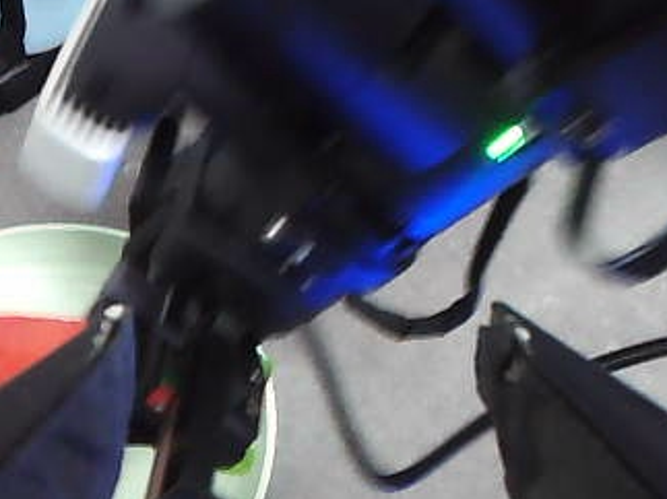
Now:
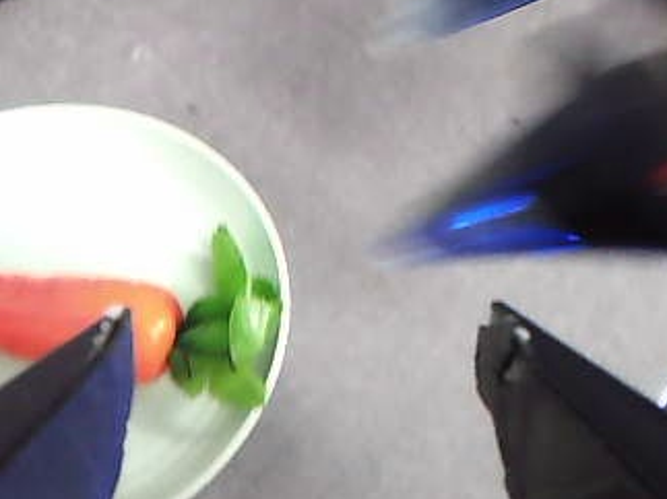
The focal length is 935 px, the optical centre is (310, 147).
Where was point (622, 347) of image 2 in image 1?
hidden
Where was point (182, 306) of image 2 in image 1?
hidden
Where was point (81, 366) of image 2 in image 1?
on the gripper
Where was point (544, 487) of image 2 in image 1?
on the gripper
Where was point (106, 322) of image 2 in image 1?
on the gripper
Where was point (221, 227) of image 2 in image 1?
hidden
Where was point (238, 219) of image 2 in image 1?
hidden
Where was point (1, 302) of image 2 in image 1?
out of view
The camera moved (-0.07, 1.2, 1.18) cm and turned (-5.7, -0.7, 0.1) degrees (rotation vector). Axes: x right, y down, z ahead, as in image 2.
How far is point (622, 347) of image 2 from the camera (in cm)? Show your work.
In image 1: hidden, so can't triangulate
Estimated depth ≈ 41.7 cm
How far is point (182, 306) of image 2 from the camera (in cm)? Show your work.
In image 1: hidden, so can't triangulate
Estimated depth ≈ 40.4 cm
